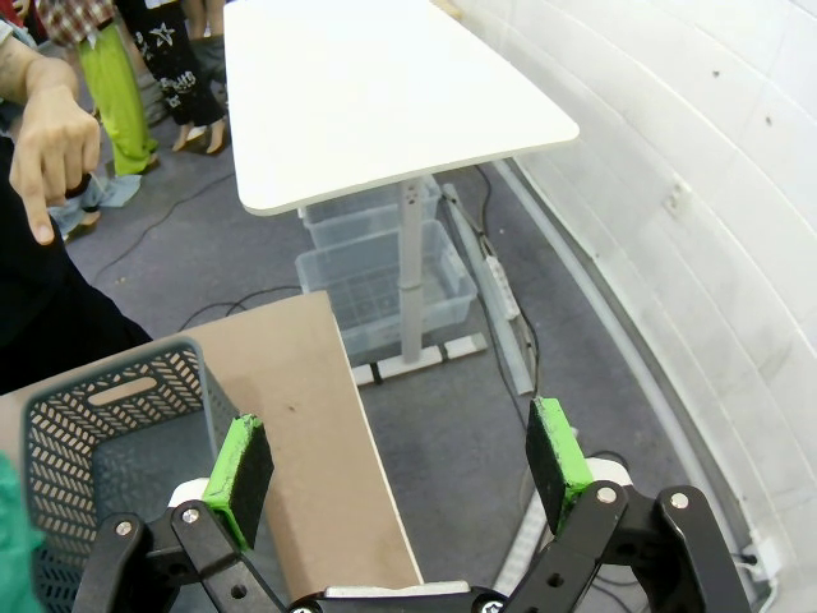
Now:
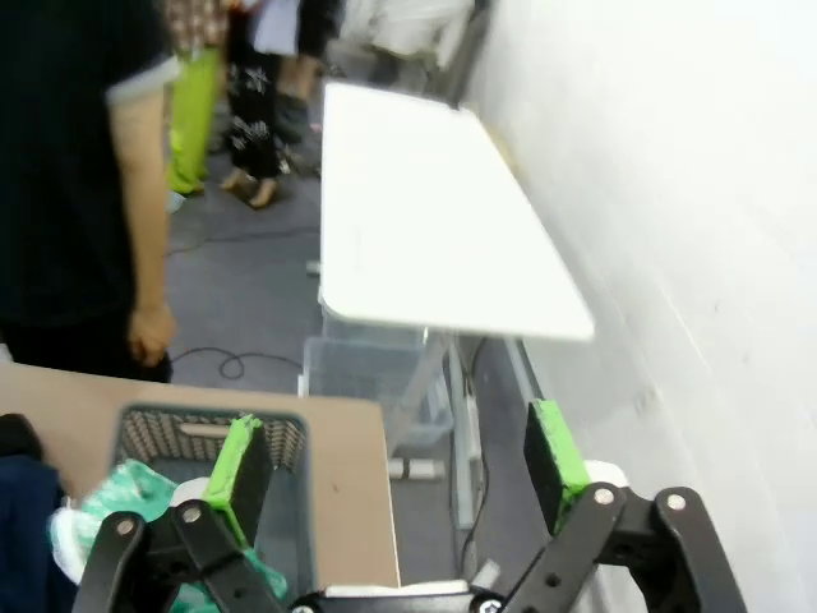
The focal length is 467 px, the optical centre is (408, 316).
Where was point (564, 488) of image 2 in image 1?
on the gripper
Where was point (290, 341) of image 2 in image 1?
[287, 267]
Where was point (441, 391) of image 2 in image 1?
[453, 260]
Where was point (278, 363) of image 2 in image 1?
[280, 293]
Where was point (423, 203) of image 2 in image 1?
[339, 63]
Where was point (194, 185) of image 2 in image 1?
[146, 160]
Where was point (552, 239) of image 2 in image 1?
[519, 65]
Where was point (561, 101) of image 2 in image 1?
out of view
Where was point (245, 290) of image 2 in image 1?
[228, 235]
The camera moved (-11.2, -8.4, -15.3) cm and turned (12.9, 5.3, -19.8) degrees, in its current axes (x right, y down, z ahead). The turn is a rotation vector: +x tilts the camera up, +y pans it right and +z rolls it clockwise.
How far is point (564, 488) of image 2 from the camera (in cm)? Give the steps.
Match in image 1: it moves with the camera, so can't triangulate
Estimated depth ≈ 9.5 cm
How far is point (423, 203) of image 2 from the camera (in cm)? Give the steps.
Match in image 1: (339, 63)
Lens distortion: too large to triangulate
Estimated depth ≈ 112.4 cm
